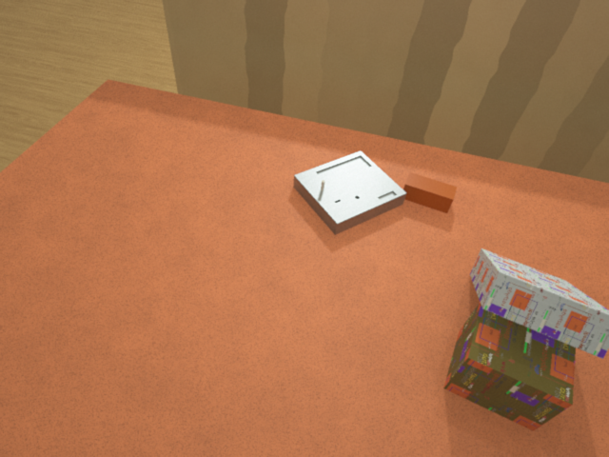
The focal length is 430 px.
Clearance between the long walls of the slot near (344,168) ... 0.038 meters
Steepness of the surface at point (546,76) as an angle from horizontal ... 90°
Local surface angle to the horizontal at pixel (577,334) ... 51°
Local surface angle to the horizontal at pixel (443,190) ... 1°
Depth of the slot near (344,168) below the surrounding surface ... 0.004 meters
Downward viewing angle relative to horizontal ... 48°
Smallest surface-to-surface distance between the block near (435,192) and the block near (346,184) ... 0.007 meters
